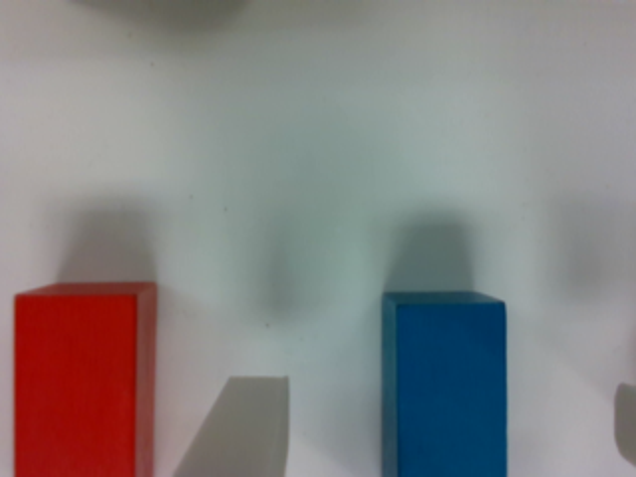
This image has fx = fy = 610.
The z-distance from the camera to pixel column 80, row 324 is 13.3 centimetres.
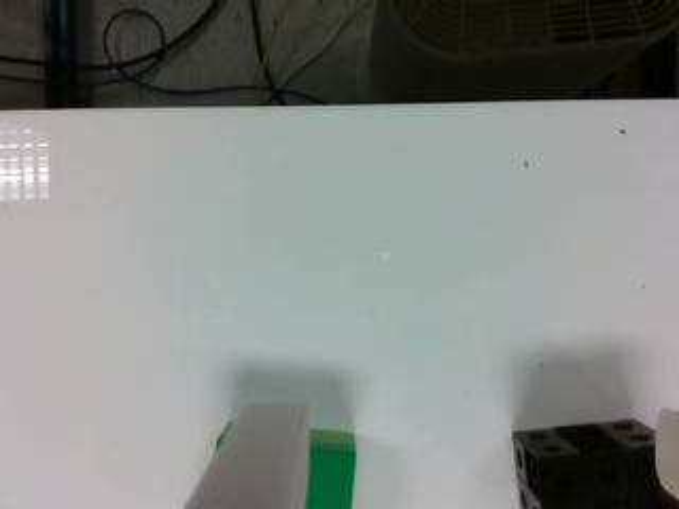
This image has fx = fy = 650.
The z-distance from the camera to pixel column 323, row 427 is 30.4 centimetres.
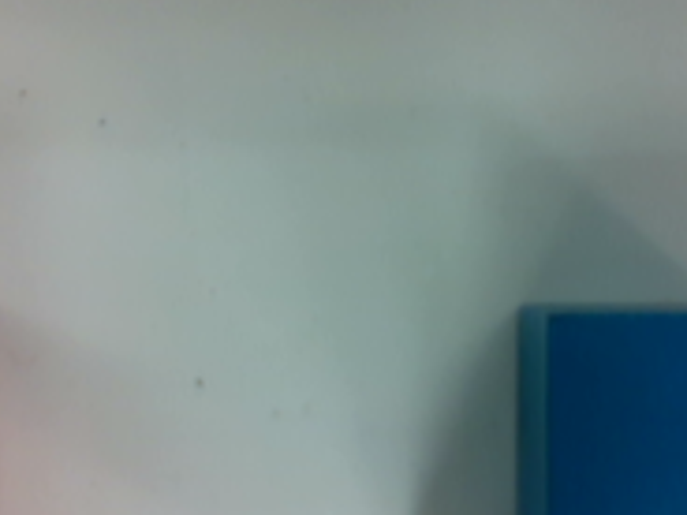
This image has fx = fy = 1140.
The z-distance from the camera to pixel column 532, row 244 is 14.6 centimetres.
